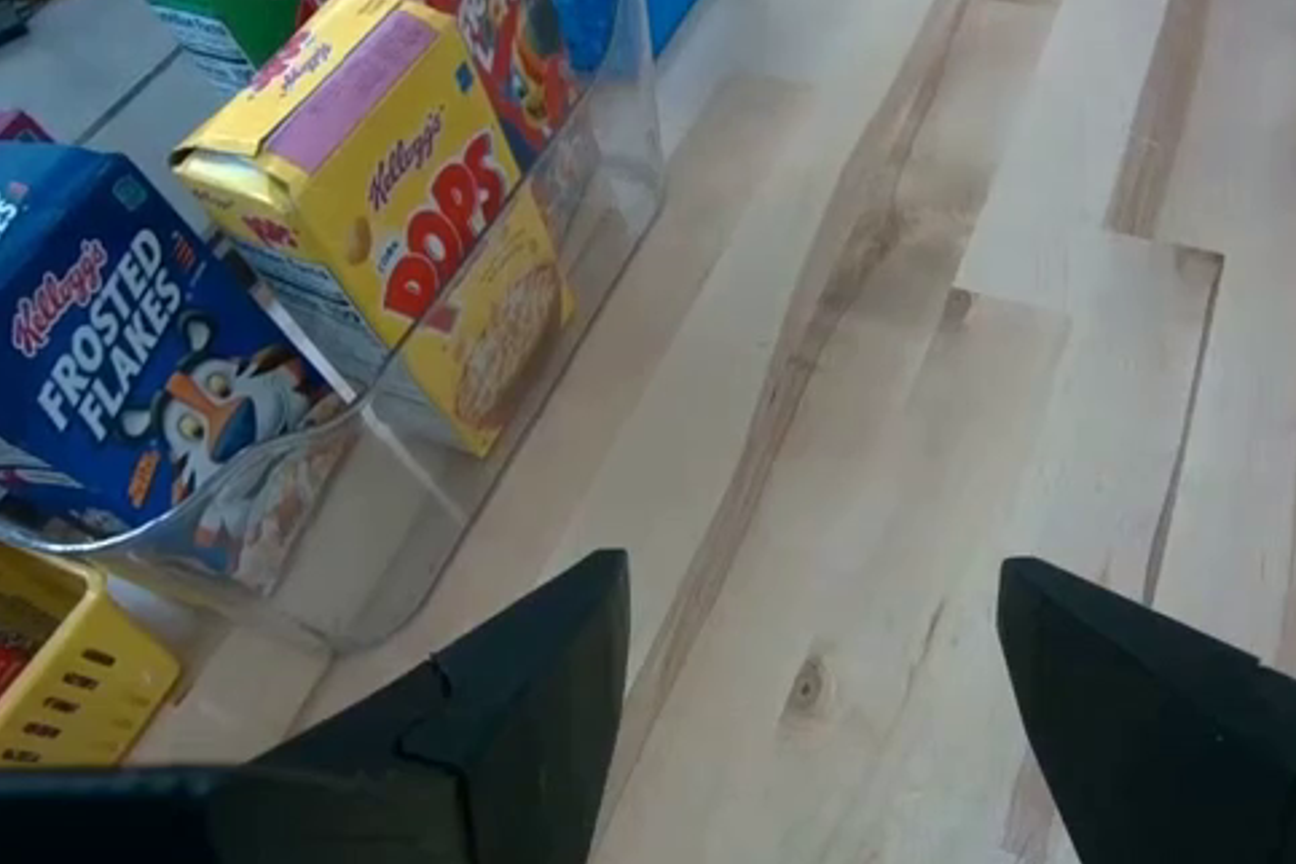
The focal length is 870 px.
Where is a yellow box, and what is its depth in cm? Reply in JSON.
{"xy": [350, 173], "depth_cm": 21.0}
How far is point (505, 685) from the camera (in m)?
0.070
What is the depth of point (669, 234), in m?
0.350
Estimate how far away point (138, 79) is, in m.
0.448
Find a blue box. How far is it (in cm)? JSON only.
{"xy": [89, 366], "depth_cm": 21.3}
